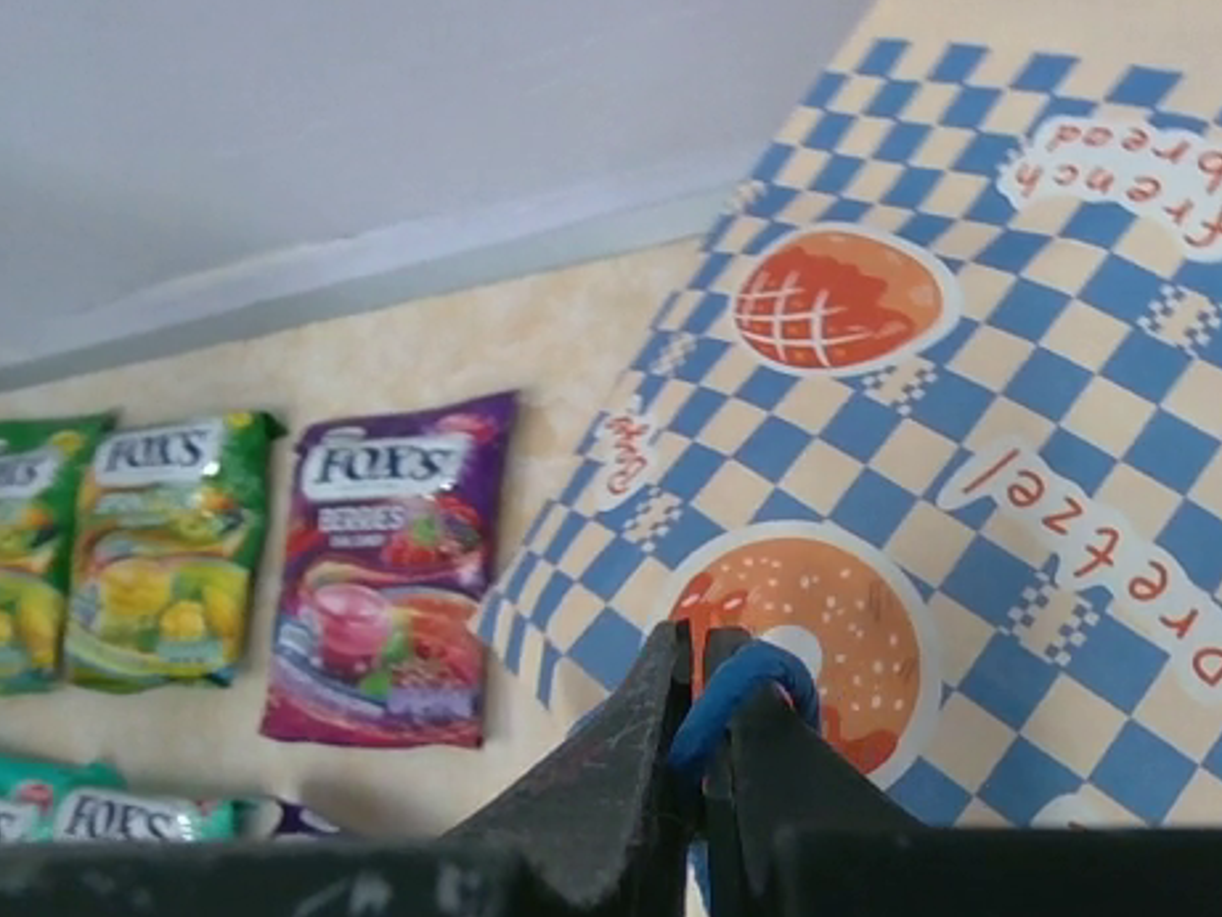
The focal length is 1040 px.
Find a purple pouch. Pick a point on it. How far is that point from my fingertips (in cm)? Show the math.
Where the fingertips would meet: pixel (705, 637), depth ≈ 14.9 cm
Purple pouch: pixel (398, 488), depth ≈ 47.7 cm
Forward = object depth - fingertip depth = 47.7 - 14.9 = 32.8 cm
Right of the fingertips ≈ -14.9 cm
Down from the fingertips ≈ -2.4 cm
Total distance = √(forward² + right² + down²) = √(32.8² + (-14.9)² + (-2.4)²) = 36.1 cm
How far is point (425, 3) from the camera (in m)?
0.383
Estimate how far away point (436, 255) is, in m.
0.538
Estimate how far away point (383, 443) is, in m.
0.497
